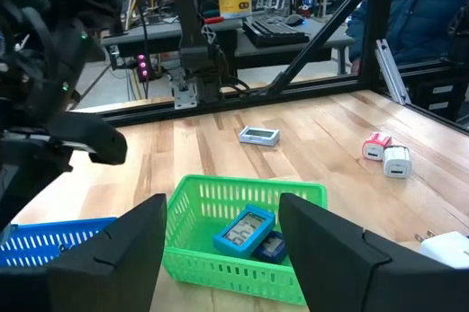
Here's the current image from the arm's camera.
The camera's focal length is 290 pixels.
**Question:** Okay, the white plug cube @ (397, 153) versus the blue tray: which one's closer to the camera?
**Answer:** the blue tray

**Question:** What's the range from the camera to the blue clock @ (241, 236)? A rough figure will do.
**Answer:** 28 centimetres

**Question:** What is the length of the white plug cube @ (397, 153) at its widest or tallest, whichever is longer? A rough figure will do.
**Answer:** 4 centimetres

